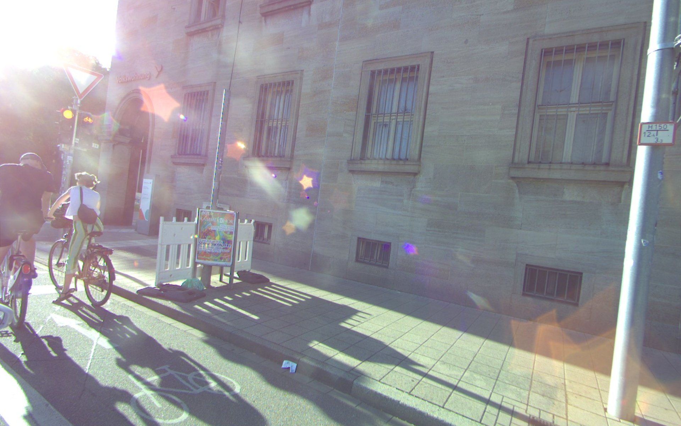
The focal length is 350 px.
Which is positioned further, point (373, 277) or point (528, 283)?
point (373, 277)

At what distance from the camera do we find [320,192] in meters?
8.38

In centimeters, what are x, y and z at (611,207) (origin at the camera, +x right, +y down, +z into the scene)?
(421, -22, 548)

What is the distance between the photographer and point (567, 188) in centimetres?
580

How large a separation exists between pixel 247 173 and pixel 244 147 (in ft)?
2.38

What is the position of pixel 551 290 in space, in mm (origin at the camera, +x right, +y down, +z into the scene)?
(3589, 1124, 5998)

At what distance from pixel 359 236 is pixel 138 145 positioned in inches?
455

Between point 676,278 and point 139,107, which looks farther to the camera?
point 139,107

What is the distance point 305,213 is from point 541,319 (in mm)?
5329

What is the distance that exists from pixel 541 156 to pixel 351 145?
380cm

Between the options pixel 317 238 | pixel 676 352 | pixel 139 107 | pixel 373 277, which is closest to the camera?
pixel 676 352

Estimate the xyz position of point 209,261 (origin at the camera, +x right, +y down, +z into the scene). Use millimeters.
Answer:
(-2185, 615, 5771)

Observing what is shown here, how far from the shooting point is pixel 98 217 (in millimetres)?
4786

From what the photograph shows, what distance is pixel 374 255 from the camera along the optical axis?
25.4 ft

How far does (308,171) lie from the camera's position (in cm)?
859

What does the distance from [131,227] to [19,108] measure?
2982cm

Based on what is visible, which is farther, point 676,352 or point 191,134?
point 191,134

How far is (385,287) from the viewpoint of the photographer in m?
7.35

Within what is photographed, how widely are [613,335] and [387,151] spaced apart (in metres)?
4.97

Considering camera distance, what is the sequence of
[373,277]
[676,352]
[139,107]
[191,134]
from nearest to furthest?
[676,352] → [373,277] → [191,134] → [139,107]

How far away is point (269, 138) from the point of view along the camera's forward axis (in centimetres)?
942

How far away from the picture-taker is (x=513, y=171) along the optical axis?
6.16 meters

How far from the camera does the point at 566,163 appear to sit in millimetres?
5876
